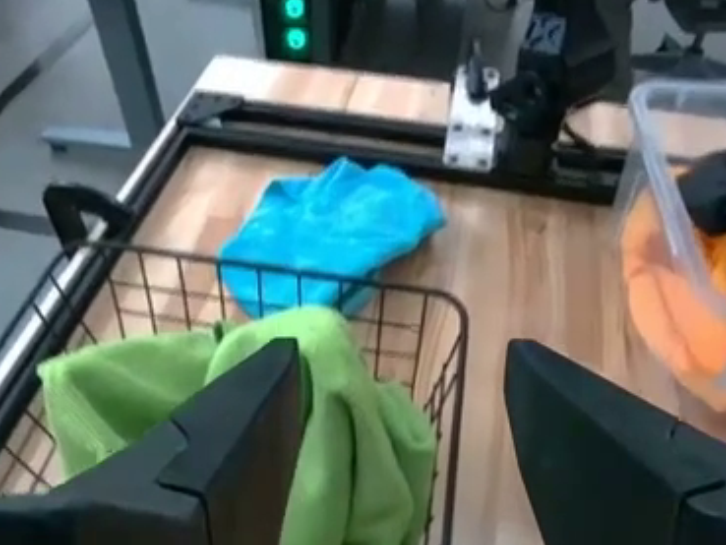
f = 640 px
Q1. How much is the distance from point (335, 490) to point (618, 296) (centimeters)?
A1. ~36.4 cm

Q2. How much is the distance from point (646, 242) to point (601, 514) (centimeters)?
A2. ~50.7 cm

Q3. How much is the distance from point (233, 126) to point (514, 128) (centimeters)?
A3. ~30.7 cm

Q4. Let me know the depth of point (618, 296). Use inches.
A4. ~22.8 in

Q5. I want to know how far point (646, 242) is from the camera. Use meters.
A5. ~0.535 m

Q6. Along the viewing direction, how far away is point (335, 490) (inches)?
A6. ~12.7 in

